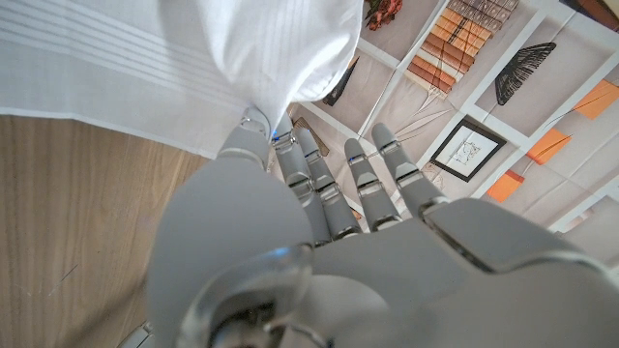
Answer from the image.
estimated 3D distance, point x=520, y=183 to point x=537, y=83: 19 cm
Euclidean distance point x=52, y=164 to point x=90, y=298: 24 cm
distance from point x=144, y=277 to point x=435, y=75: 70 cm
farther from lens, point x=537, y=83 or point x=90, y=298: point x=537, y=83
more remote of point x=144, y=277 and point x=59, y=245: point x=144, y=277
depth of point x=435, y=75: 46 cm
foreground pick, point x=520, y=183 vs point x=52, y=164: point x=52, y=164
